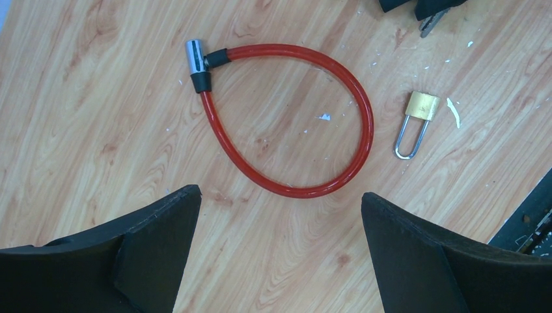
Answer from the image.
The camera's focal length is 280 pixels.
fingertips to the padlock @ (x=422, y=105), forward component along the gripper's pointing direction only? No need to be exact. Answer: 6 in from the fingertips.
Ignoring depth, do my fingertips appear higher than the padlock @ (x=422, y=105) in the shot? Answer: No.
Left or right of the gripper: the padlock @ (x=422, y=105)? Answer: Right, no doubt.
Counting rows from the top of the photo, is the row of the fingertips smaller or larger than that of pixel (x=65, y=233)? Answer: The row number is smaller for the fingertips.
